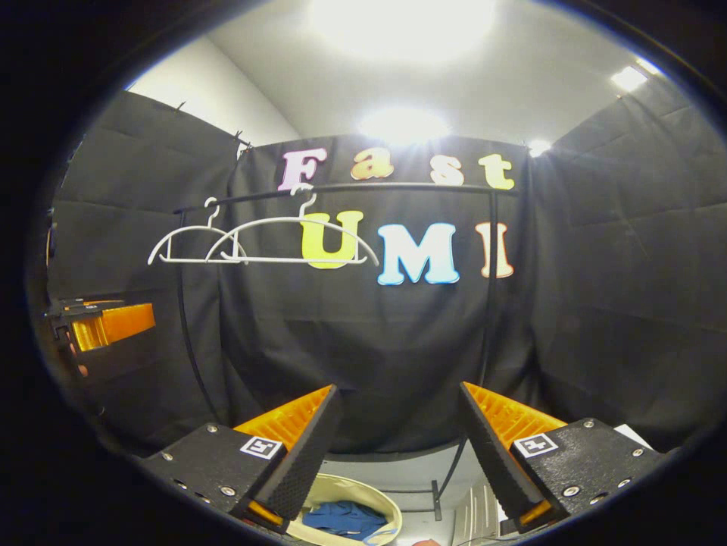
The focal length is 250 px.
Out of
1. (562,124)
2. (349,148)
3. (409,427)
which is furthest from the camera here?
(562,124)

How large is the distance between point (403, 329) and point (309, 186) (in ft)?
2.49

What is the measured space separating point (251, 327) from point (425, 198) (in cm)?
110.8

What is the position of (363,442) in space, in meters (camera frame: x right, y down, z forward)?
(-0.045, 1.009, 0.990)

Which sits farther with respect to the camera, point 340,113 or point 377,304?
point 340,113

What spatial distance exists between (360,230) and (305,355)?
697mm

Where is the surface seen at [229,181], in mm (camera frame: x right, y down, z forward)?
(-814, -601, 1177)

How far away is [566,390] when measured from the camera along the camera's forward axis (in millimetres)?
561

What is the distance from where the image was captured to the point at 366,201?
1.13m

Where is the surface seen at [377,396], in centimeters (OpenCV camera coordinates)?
(4.5, 64.0, 98.3)

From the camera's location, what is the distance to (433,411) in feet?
3.25

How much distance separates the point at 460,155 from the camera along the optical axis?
1.10 m

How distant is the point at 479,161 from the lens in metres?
1.08

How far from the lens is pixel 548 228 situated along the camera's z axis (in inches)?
34.33

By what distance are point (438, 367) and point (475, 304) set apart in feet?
1.20

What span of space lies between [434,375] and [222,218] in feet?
4.61

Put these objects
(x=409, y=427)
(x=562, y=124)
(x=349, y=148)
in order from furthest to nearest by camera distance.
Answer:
1. (x=562, y=124)
2. (x=349, y=148)
3. (x=409, y=427)

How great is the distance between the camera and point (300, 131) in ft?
8.34

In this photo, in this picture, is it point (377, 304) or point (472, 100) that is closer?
point (377, 304)

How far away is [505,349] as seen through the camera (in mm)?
983

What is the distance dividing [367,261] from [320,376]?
0.64 meters

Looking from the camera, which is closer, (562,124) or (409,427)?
(409,427)

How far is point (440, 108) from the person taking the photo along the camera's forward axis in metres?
1.98
